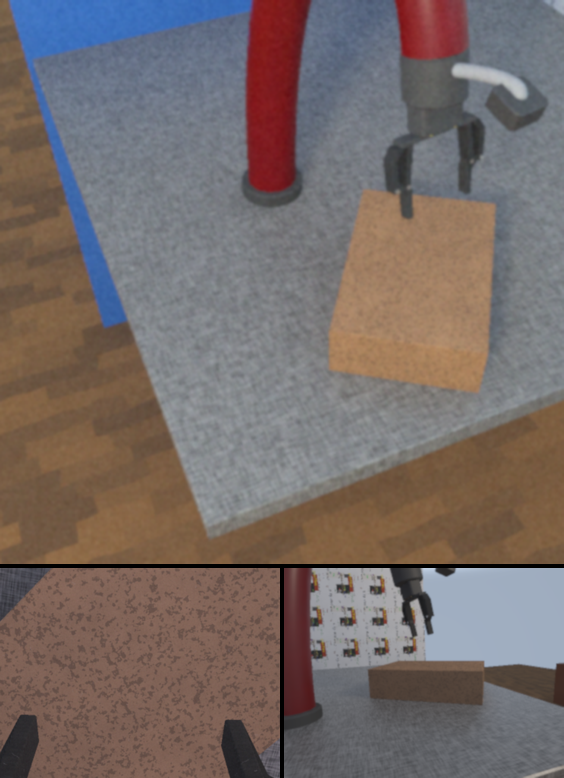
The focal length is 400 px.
distance from camera to the box at <164, 648> ... 239 millimetres
point <160, 665> camera distance ... 242 millimetres
point <150, 706> depth value ... 249 millimetres
point <279, 659> observed depth ... 245 millimetres
point <79, 627> depth from viewpoint ... 232 millimetres
